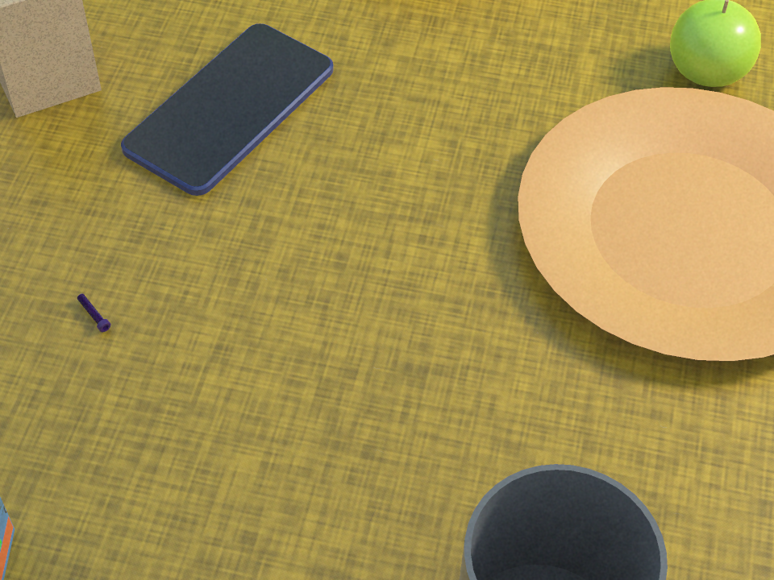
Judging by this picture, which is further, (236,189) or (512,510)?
(236,189)

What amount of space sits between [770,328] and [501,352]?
159mm

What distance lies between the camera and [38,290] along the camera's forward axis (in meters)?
0.833

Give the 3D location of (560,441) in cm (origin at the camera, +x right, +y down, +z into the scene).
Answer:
(9.8, 8.6, 77.5)

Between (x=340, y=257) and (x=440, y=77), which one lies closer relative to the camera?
(x=340, y=257)

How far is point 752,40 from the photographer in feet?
2.980

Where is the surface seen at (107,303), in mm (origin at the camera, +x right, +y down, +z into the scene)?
(-168, 8, 828)

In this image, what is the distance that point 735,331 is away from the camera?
2.650 ft

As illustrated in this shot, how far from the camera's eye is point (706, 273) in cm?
84.3

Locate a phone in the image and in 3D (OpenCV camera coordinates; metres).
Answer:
(226, 109), at (-0.106, -0.120, 0.914)

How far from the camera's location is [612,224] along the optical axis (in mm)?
865

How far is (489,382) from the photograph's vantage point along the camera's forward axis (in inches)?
31.43

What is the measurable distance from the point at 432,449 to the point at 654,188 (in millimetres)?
241

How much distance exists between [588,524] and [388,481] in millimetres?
127

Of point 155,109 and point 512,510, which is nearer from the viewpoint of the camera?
point 512,510

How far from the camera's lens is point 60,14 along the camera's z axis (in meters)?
0.870

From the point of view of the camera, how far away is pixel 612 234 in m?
0.861

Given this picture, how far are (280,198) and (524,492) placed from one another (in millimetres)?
303
